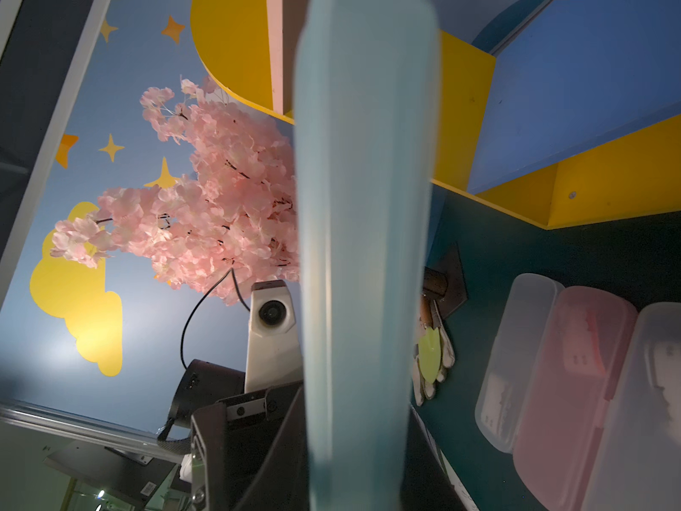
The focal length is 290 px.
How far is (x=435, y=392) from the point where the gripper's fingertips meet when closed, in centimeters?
53.9

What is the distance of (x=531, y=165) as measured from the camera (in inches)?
11.15

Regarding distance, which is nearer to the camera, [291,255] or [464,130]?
[464,130]

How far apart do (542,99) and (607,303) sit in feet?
0.689

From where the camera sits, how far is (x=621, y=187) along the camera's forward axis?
0.326m

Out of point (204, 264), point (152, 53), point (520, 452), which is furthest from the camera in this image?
point (152, 53)

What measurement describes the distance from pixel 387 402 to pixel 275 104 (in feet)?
1.125

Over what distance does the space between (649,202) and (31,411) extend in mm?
1192

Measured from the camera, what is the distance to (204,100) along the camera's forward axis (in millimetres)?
488

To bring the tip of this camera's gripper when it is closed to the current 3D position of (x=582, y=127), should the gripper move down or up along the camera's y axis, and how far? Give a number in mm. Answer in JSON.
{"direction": "up", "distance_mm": 146}

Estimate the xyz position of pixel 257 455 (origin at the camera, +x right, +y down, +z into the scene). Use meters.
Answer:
(-0.056, 0.125, 0.200)

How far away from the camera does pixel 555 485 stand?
1.008ft

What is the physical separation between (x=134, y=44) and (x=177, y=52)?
0.102 metres

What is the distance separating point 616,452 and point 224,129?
0.599 metres

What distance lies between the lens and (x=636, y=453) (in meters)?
0.255

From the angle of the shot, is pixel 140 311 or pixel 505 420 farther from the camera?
pixel 140 311

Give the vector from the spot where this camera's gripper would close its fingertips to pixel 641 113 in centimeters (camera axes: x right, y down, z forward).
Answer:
(20.9, -13.8, 9.7)

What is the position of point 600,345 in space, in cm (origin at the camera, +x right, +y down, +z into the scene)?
(26.8, 8.6, 30.1)

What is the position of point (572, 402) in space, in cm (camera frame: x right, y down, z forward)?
(24.6, 14.4, 31.2)

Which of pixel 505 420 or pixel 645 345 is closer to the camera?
pixel 645 345

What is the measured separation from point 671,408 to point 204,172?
60.4 centimetres

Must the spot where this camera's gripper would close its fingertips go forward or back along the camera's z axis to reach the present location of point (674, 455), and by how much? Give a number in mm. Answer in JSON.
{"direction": "forward", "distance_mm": 135}

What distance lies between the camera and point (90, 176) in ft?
2.258

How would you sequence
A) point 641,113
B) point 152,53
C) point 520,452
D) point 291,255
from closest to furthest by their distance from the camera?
point 641,113 → point 520,452 → point 291,255 → point 152,53

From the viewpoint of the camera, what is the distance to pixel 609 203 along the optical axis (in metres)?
0.334

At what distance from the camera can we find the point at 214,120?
458mm

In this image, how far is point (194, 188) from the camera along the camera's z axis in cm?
40.1
